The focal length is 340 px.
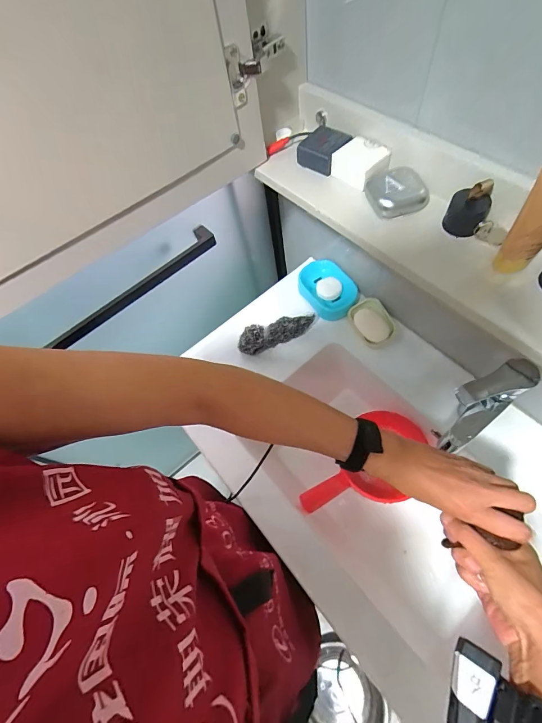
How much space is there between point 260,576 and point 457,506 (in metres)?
0.254

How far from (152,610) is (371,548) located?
0.548m

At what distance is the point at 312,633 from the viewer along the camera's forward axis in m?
0.563

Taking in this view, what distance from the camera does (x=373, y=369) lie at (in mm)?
730

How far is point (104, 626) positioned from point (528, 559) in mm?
390

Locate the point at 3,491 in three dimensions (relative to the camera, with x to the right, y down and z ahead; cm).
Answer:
(-13.9, 6.7, 17.6)

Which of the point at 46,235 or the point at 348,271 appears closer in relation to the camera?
the point at 46,235

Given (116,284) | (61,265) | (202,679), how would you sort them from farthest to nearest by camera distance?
(116,284)
(61,265)
(202,679)

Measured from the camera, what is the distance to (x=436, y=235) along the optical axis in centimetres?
44.0

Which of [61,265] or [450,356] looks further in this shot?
[450,356]

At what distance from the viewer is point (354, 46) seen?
2.051 ft

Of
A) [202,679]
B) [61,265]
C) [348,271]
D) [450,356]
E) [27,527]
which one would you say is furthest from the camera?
[348,271]

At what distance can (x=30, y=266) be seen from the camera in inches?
16.92

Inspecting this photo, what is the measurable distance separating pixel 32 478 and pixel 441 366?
2.241ft

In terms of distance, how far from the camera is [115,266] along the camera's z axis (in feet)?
2.350

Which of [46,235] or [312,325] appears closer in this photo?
[46,235]

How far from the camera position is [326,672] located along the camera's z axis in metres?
1.140

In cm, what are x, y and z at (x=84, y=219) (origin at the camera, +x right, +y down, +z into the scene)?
(-23.7, -18.0, 43.0)

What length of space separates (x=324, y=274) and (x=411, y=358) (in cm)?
27.1

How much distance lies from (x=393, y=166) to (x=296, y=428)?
0.389 meters

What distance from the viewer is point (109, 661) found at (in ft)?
0.585

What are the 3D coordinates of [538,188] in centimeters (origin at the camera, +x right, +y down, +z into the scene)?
(25.0, -16.2, 31.7)

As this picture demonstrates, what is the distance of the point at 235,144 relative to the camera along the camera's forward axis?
492 millimetres
